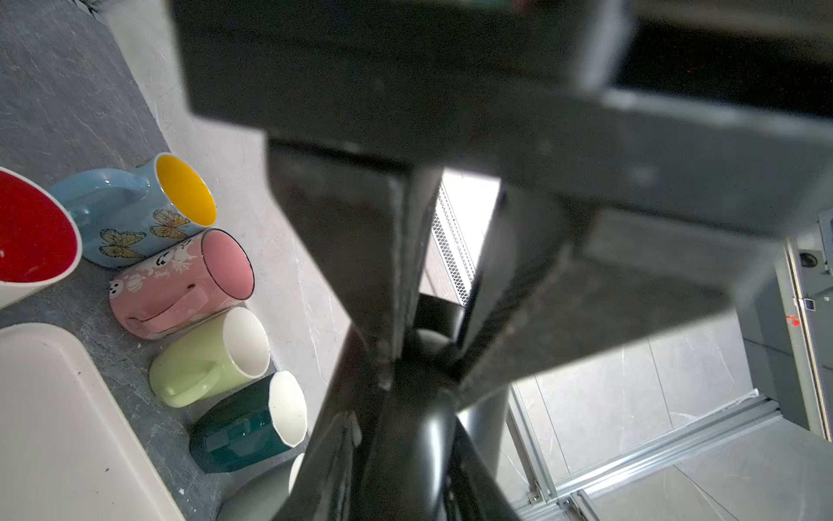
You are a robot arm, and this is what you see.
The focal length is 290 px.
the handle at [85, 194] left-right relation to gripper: Left
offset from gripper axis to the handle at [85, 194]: Left: 27.2cm, then up: 2.4cm
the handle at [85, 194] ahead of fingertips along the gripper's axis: 18.2cm
